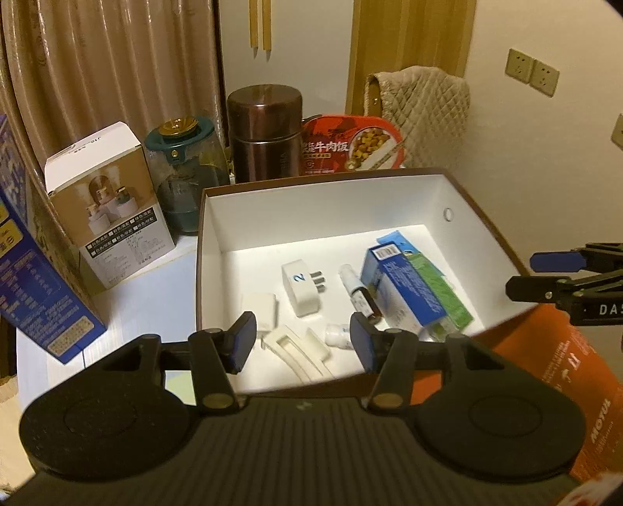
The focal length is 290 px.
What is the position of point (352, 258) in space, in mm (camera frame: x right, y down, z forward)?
(70, 15, 416)

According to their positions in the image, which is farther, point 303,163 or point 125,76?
point 125,76

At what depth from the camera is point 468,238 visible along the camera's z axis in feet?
1.173

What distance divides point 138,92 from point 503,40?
1329 mm

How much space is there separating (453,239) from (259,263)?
0.945 ft

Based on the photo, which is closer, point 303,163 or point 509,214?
point 303,163

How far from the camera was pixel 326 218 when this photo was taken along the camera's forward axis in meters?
0.409

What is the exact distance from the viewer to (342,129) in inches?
18.68

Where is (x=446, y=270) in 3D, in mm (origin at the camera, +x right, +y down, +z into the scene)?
(216, 34, 403)

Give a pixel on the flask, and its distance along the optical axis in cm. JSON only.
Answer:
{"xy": [265, 129], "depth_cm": 36.7}

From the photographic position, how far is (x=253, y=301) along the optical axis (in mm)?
349

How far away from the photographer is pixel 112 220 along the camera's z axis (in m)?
0.312

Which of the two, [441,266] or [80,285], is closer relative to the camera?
[80,285]

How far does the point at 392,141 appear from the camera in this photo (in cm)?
49.4

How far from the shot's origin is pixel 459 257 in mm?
381

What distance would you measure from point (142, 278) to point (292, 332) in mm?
239

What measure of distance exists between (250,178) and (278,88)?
0.468 ft

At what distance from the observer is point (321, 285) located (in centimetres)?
37.3
